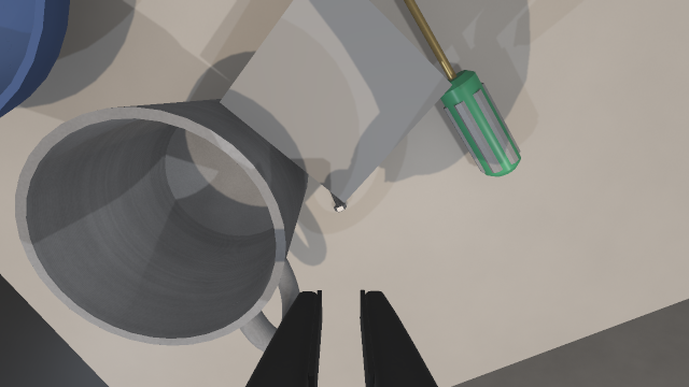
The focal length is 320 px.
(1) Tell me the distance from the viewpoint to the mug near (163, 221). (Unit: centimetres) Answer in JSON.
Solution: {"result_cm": 15.8}
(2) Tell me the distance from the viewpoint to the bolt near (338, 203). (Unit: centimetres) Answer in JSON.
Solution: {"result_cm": 17.8}
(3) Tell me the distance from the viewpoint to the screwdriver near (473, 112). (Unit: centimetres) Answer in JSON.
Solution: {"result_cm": 15.0}
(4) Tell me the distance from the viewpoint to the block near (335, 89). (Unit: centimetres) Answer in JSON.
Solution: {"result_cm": 10.9}
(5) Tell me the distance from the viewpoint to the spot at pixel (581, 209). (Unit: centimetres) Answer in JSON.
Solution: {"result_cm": 18.8}
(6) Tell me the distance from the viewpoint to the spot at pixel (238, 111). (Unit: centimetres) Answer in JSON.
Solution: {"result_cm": 11.1}
